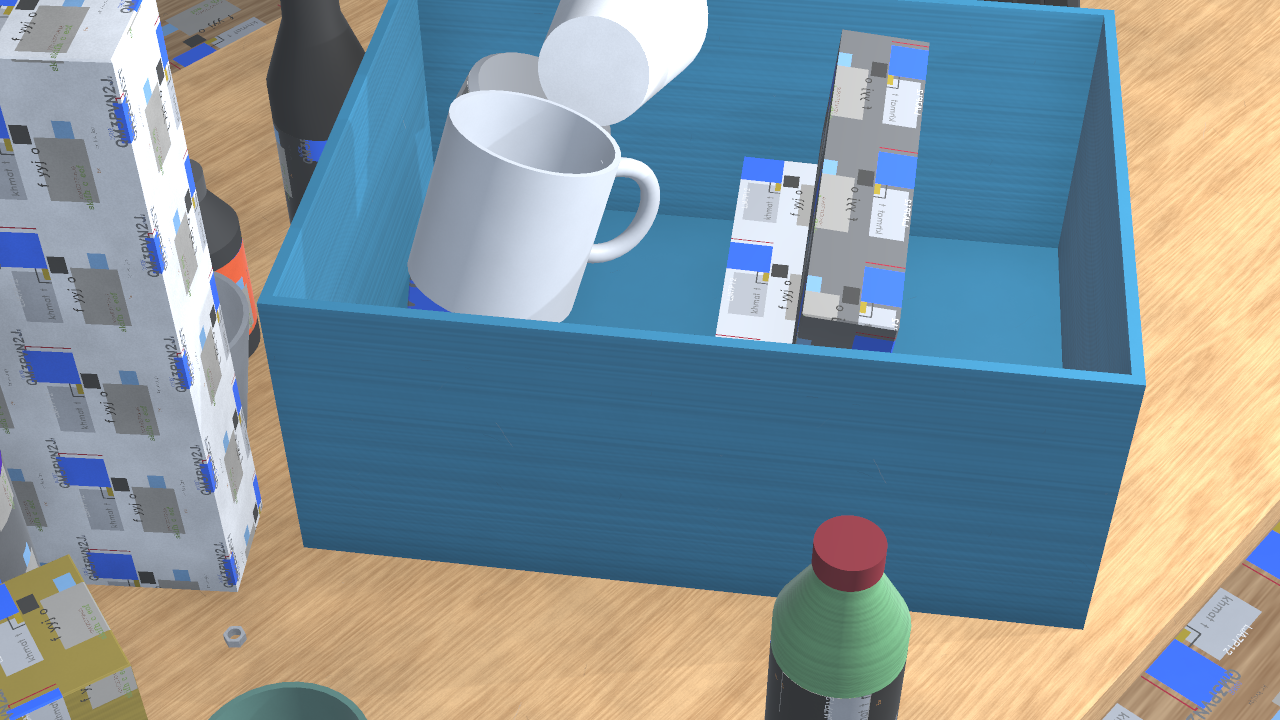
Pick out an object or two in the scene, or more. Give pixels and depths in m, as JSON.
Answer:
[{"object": "nut", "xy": [233, 632], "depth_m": 0.923}, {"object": "mug", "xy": [518, 212], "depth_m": 0.875}]

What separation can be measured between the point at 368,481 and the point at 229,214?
0.19 metres

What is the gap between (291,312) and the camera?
0.85 metres

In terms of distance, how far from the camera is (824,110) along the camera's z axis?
1090 mm

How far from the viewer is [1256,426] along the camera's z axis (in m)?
1.03

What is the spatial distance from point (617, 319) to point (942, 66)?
0.777ft

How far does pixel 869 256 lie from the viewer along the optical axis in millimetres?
874

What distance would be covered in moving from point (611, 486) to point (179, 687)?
9.11 inches

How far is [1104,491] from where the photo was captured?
857mm

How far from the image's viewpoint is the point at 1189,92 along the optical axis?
1.26m

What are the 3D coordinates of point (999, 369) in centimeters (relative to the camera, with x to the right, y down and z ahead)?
(15.8, 0.4, 81.6)

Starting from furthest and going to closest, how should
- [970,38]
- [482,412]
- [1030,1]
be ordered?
[1030,1] > [970,38] > [482,412]

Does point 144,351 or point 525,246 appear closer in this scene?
point 144,351

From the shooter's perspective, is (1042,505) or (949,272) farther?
(949,272)

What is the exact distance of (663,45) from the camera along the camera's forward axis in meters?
0.97

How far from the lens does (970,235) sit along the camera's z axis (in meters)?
1.14

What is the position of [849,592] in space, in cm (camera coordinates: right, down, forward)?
(8.5, 9.5, 75.6)

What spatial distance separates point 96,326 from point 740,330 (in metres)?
0.33
